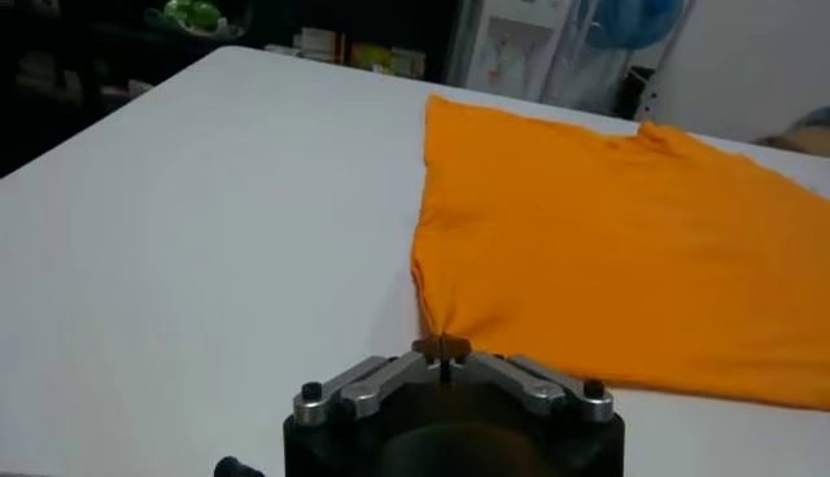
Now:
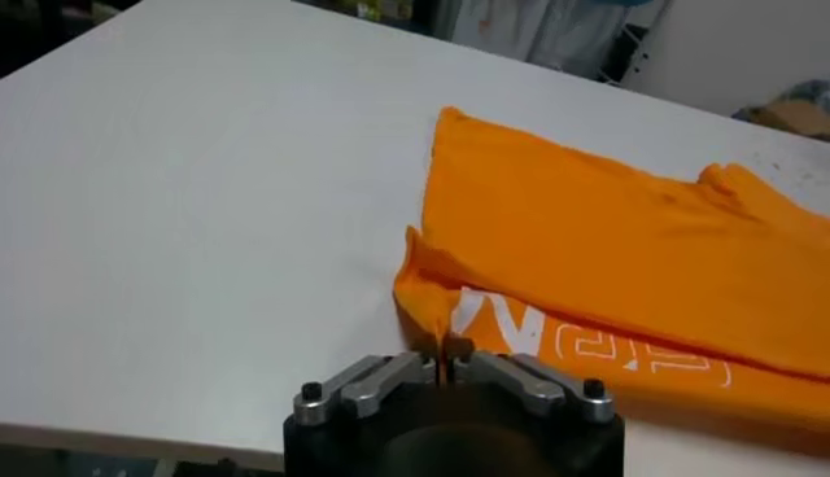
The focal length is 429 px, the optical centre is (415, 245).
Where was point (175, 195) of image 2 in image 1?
[220, 243]
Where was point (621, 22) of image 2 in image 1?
[626, 65]
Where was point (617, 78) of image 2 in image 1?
[629, 117]
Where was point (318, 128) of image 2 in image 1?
[352, 175]
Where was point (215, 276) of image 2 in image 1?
[263, 321]
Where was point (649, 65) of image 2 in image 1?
[658, 103]
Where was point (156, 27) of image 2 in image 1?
[195, 91]
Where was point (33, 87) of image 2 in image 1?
[86, 150]
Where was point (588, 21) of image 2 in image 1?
[593, 65]
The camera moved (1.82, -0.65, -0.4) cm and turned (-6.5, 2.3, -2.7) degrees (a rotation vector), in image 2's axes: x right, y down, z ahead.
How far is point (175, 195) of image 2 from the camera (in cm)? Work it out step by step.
In image 1: (220, 243)
Lens distortion: small
With the camera's turn undone = (220, 243) rotated by (6.5, -2.3, 2.7) degrees = (199, 184)
Shift in x = 199 - 175 = 24 px
Pixels from centre = 199 - 415 = -216 px
Depth = (focal length · move right - pixels from centre · move ahead) / shift = (429 · 1.82 - (-216) · (-0.4)) / 24 = (780.78 - 86.4) / 24 = 694.38 / 24 = 28.9 cm
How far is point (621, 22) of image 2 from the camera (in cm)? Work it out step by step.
In image 1: (626, 65)
Lens distortion: small
With the camera's turn undone = (626, 65) rotated by (6.5, -2.3, 2.7) degrees = (625, 19)
Shift in x = 625 - 621 = 4 px, too small to triangulate
Estimated depth ≈ 178.2 cm
